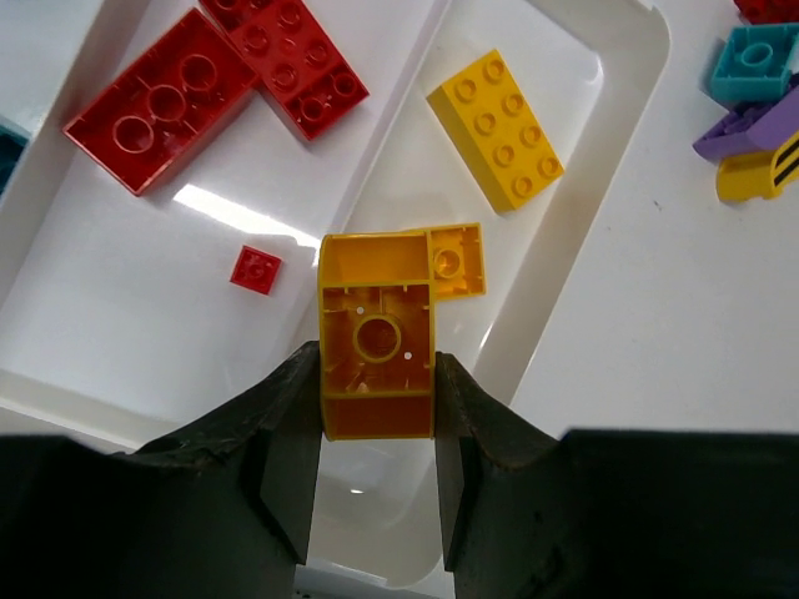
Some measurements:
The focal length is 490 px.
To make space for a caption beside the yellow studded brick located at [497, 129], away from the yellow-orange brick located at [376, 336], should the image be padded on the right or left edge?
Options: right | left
right

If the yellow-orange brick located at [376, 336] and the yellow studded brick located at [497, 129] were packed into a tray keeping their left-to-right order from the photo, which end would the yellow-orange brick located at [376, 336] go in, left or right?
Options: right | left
left

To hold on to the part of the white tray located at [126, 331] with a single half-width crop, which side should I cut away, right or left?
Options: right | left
right

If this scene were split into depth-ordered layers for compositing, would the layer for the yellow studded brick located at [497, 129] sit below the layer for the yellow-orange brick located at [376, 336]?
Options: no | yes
yes

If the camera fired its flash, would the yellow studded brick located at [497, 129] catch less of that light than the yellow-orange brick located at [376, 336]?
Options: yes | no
yes

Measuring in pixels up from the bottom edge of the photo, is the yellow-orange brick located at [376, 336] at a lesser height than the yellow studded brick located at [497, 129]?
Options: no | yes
yes

